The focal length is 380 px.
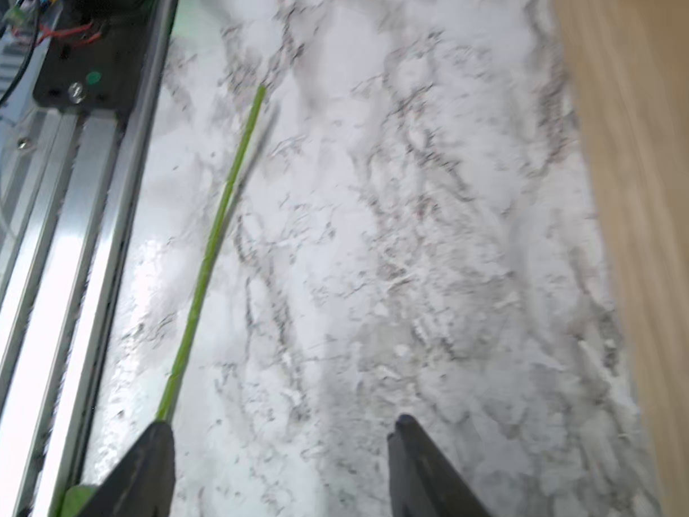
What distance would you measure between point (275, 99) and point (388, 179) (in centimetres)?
10.0

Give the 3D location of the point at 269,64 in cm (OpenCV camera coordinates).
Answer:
(-5.9, -14.2, 28.0)

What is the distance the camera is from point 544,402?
0.251 m

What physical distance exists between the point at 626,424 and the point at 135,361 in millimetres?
285

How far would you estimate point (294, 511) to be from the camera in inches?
8.08

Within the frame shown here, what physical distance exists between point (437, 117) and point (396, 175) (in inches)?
2.30

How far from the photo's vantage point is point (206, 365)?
214 mm

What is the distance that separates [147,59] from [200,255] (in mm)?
154

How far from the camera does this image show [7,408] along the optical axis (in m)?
0.186

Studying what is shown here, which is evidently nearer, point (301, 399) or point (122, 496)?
point (122, 496)

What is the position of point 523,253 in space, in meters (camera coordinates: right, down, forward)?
(0.115, -0.005, 0.276)

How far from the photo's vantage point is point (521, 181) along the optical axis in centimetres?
29.2

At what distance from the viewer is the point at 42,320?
0.200 metres

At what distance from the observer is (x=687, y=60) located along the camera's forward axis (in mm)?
357

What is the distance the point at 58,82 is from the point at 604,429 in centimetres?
40.5

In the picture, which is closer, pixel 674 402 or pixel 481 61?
pixel 674 402

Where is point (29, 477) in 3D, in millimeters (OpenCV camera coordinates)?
(-167, 108, 182)

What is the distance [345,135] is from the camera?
0.900ft

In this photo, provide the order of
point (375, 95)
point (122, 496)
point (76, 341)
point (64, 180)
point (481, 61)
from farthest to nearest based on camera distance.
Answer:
1. point (481, 61)
2. point (375, 95)
3. point (64, 180)
4. point (76, 341)
5. point (122, 496)

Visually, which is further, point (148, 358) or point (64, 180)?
point (64, 180)

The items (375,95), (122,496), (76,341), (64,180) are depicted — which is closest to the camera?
(122,496)

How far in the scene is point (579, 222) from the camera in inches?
11.47
